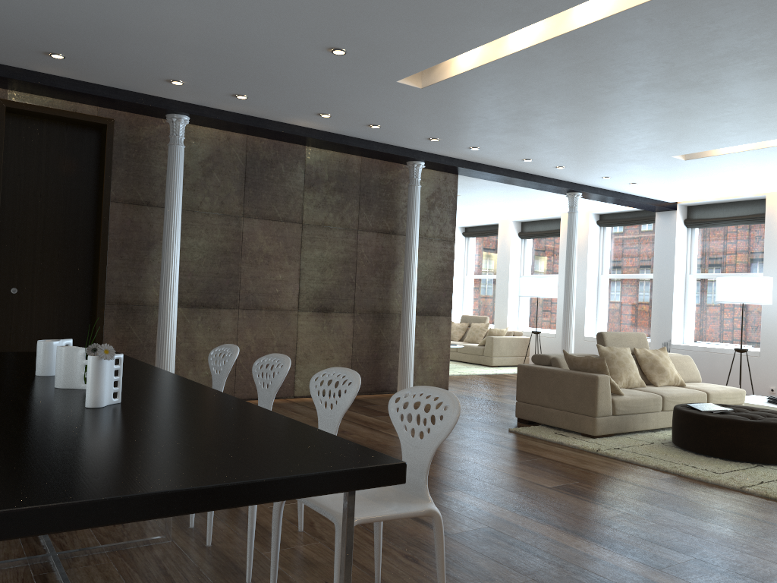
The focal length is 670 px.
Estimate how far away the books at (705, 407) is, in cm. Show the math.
Edges: (687, 404), (730, 409)
True size: about 36.9 cm
Size in the image = sqrt((730 - 687)^2 + (409 - 404)^2) = 43 px
Depth = focal length * true size / size in the image = 670 * 36.9 / 43 = 575.0 cm
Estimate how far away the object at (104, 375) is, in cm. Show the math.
Edges: (105, 343), (103, 407)
True size: about 23.2 cm
Size in the image = sqrt((105 - 103)^2 + (407 - 343)^2) = 64 px
Depth = focal length * true size / size in the image = 670 * 23.2 / 64 = 242.9 cm
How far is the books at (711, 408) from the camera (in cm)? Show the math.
Edges: (686, 404), (731, 409)
True size: about 39.0 cm
Size in the image = sqrt((731 - 686)^2 + (409 - 404)^2) = 45 px
Depth = focal length * true size / size in the image = 670 * 39.0 / 45 = 580.7 cm
